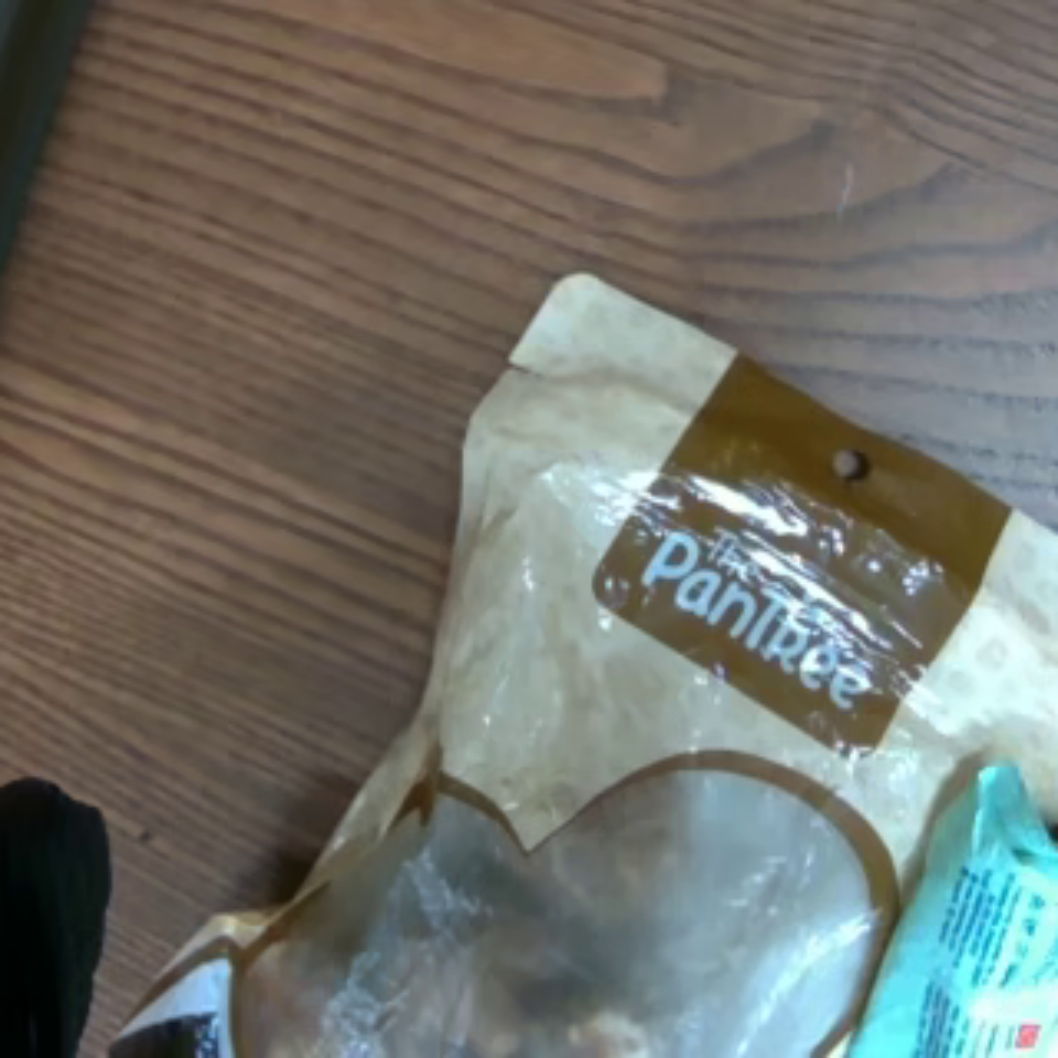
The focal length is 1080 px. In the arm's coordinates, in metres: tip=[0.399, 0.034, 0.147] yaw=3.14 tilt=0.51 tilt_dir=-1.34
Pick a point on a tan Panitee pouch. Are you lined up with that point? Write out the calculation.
Tan Panitee pouch: pixel (772, 629)
Where the gripper would land: (678, 655)
Gap right in the image ≈ 0.019 m
Gap up in the image ≈ 0.005 m
Image right, in the arm's axes = (cos(yaw), sin(yaw)) = (cos(3.14), sin(3.14)) = (-1.000, 0.002)
Image up, in the arm's axes = (-sin(yaw), cos(yaw)) = (-0.002, -1.000)
Move = gap right × image right + gap up × image up = 0.019 × (-1.000, 0.002) + 0.005 × (-0.002, -1.000) = (-0.019, -0.005) m
New position = tip + move = (0.399, 0.034) + (-0.019, -0.005) = (0.380, 0.029) m
Distance to move = √((-0.019)² + (-0.005)²) = 0.01965 m
Lined up (within 0.02 m)? 0.01965 < 0.02, so yes
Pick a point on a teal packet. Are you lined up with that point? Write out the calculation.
Teal packet: pixel (1006, 980)
Where the gripper would land: (678, 655)
Gap right in the image ≈ 0.064 m
Gap up in the image ≈ -0.060 m
Image right, in the arm's axes = (cos(yaw), sin(yaw)) = (cos(3.14), sin(3.14)) = (-1.000, 0.002)
Image up, in the arm's axes = (-sin(yaw), cos(yaw)) = (-0.002, -1.000)
Move = gap right × image right + gap up × image up = 0.064 × (-1.000, 0.002) + (-0.060) × (-0.002, -1.000) = (-0.064, 0.060) m
New position = tip + move = (0.399, 0.034) + (-0.064, 0.060) = (0.335, 0.094) m
Distance to move = √((-0.064)² + 0.060²) = 0.088 m
Lined up (within 0.02 m)? 0.088 ≥ 0.02, so no
